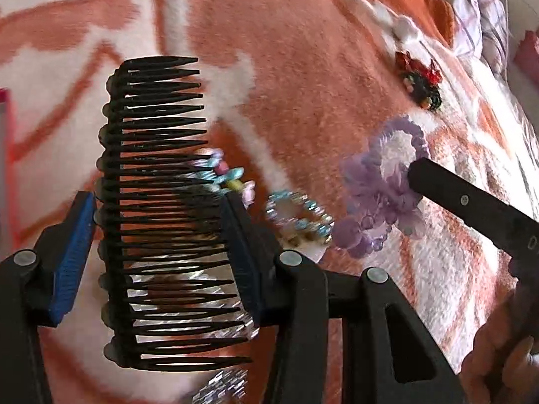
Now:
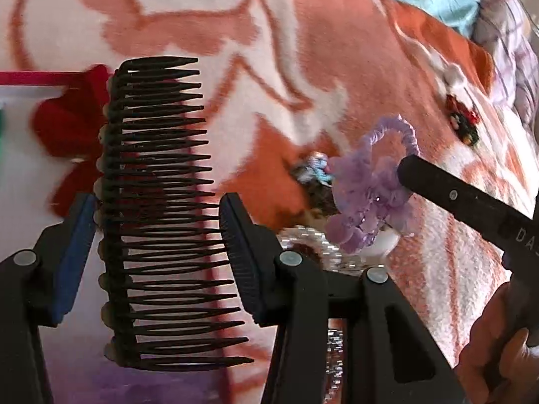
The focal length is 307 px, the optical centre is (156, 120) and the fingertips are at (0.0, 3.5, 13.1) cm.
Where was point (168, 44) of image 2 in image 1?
[22, 46]
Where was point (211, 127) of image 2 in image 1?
[55, 138]
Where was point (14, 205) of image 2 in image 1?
out of view
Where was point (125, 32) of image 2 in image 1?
out of view
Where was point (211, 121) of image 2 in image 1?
[56, 131]
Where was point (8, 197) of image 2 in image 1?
out of view
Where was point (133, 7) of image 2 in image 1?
out of view
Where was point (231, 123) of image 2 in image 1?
[82, 130]
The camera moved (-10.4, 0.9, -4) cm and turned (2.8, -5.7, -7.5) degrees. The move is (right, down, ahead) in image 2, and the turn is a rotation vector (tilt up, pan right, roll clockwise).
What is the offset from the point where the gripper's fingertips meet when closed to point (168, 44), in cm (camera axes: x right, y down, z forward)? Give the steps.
In image 1: (22, 46)
Lens distortion: too large to triangulate
Depth ~ 31.8 cm
Right of the camera = (x - centre x) * depth / focal length = (168 - 156) * 31.8 / 307 = 1.2 cm
Down from the camera = (y - centre y) * depth / focal length = (44 - 120) * 31.8 / 307 = -7.9 cm
Offset = (right, down, depth) - fingertips = (1.2, -7.9, 31.8) - (0.0, 3.5, 13.1) = (1.2, -11.4, 18.7) cm
Between the fingers? no
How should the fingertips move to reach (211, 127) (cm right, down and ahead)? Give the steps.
In image 1: (55, 138)
Lens distortion: small
Corrected for the turn = (55, 138) rotated by (-2.8, 5.7, 7.5) degrees = (85, 141)
Shift in x = 85 - 211 = -126 px
Pixels from centre = 85 - 156 = -71 px
Depth = (focal length * move right - pixels from centre * move ahead) / shift = (307 * (-10.4) - (-71) * (-4)) / (-126) = (-3192.8 - 284) / (-126) = -3476.8 / (-126) = 27.6 cm
Right of the camera = (x - centre x) * depth / focal length = (211 - 156) * 27.6 / 307 = 4.9 cm
Down from the camera = (y - centre y) * depth / focal length = (127 - 120) * 27.6 / 307 = 0.6 cm
Offset = (right, down, depth) - fingertips = (4.9, 0.6, 27.6) - (0.0, 3.5, 13.1) = (4.9, -2.9, 14.5) cm
Between the fingers? no
